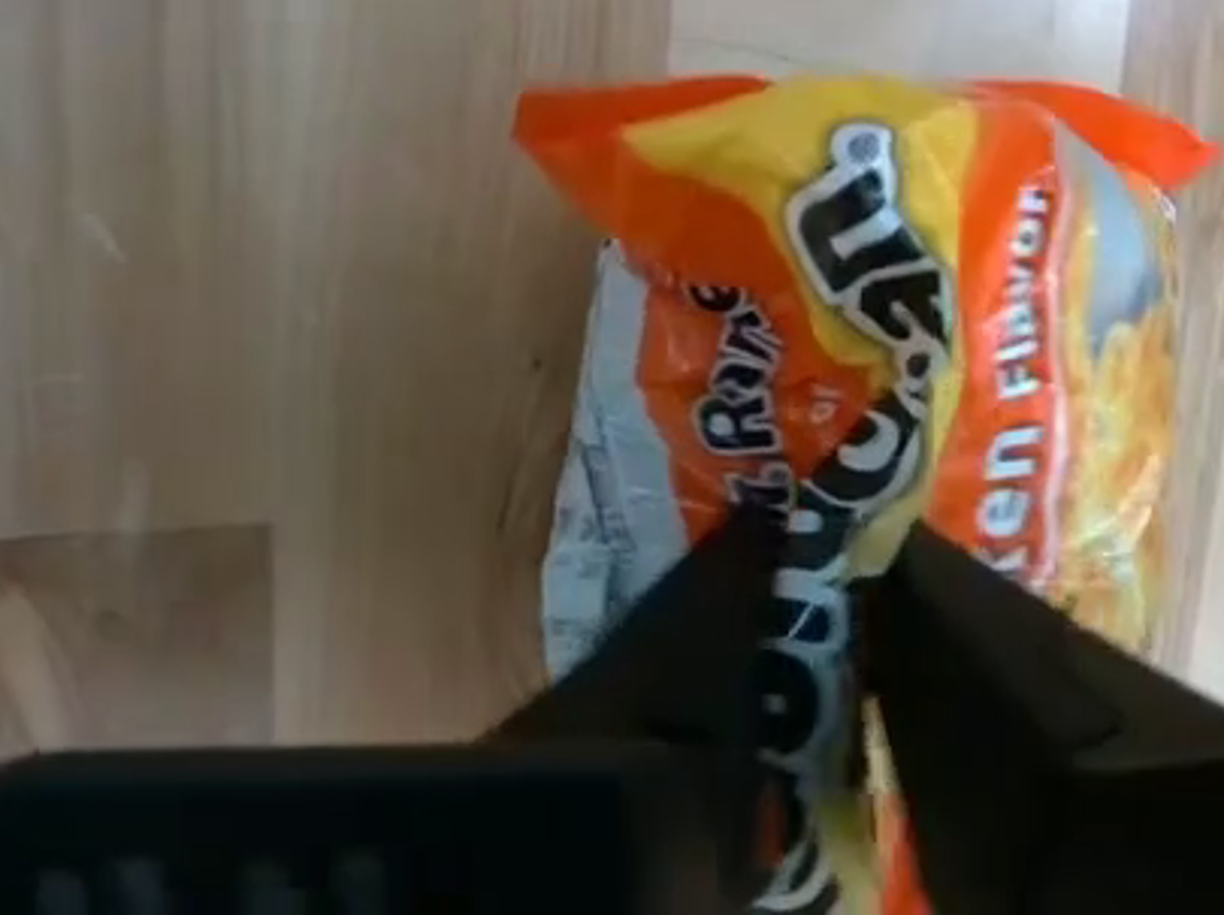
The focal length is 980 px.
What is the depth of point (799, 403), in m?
0.087
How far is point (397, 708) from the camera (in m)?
0.115
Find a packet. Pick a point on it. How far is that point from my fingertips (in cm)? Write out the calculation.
Where the fingertips would meet: at (816, 552), depth ≈ 11.0 cm
Packet: at (880, 357), depth ≈ 8.4 cm
Forward = object depth - fingertip depth = 8.4 - 11.0 = -2.6 cm
Right of the fingertips ≈ 0.3 cm
Down from the fingertips ≈ -2.1 cm
Distance = √(forward² + right² + down²) = √((-2.6)² + 0.3² + (-2.1)²) = 3.4 cm
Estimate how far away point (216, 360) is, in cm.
9.9
